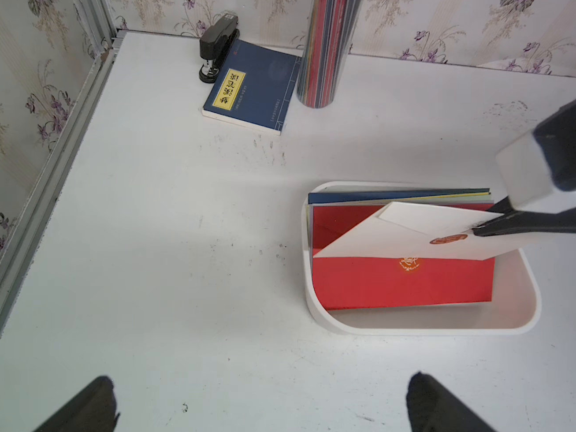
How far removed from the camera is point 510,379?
338 millimetres

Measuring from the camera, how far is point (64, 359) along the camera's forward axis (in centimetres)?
28.4

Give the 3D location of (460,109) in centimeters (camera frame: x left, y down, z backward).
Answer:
(-30.4, -17.6, -55.2)

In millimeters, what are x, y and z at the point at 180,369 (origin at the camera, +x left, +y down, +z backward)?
(112, 148, -295)

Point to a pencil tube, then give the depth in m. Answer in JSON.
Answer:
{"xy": [326, 43], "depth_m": 0.412}

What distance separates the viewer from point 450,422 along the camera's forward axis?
77 mm

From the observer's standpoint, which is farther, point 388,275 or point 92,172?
point 92,172

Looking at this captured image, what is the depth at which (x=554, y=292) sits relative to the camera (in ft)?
1.302

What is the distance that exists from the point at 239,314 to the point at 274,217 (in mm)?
127

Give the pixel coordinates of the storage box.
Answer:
(422, 327)

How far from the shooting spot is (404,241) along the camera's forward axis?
0.915 ft

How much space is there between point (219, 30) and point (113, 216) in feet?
1.096

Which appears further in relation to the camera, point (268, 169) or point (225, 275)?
point (268, 169)

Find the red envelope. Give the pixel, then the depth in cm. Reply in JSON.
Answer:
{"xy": [400, 286], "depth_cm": 33.4}

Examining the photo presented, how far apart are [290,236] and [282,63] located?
31.9 cm

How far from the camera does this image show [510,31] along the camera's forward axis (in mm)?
612

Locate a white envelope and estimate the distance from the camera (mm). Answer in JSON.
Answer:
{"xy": [400, 237], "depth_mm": 269}

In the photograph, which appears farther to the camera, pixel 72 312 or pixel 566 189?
pixel 72 312

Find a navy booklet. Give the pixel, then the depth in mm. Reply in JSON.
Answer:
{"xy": [253, 89], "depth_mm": 497}

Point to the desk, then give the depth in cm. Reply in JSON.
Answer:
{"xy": [194, 259], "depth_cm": 35.3}

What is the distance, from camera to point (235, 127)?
46.3 cm

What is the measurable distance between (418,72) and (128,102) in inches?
20.79

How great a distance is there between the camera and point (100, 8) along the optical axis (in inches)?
20.21
